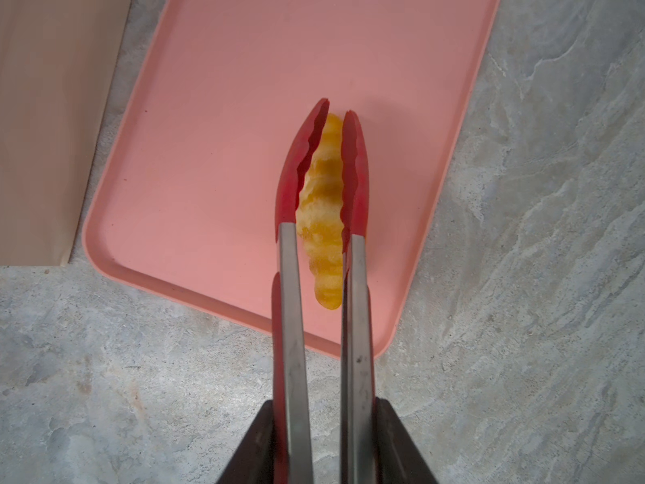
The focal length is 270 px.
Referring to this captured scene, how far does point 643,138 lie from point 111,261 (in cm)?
52.2

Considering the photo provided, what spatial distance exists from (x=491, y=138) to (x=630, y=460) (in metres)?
0.335

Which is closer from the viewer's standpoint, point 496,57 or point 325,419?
point 325,419

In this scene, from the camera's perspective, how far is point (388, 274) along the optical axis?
246mm

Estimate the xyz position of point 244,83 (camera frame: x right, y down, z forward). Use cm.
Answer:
(-6.8, -12.8, 24.8)

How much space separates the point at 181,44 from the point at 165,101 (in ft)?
0.155

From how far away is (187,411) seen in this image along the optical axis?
22.6 cm

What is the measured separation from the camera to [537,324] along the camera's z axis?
260 millimetres

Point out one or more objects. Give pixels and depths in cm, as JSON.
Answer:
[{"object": "pink tray", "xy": [203, 126], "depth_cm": 24.3}]

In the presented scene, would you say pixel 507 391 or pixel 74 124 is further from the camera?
pixel 507 391

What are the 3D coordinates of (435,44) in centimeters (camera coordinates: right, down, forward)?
(10.7, -17.2, 26.7)

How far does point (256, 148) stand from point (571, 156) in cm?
31.0

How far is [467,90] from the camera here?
26.5cm

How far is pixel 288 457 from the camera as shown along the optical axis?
68 millimetres

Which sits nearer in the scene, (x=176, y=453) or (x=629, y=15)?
(x=176, y=453)

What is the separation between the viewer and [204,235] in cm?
23.6

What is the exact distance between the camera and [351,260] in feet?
0.306

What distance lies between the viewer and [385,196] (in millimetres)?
252
